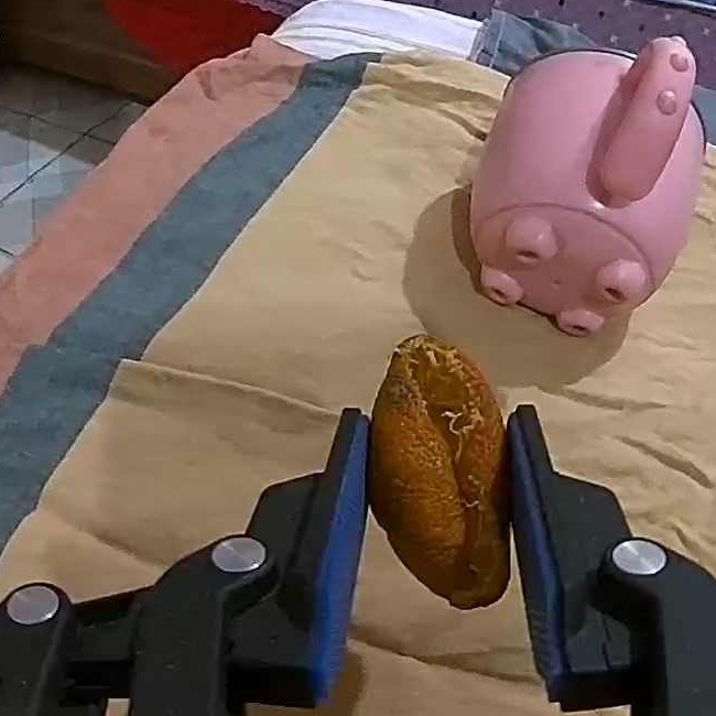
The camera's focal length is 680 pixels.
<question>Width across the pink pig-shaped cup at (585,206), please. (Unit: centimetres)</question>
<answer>approximately 7.4 cm</answer>
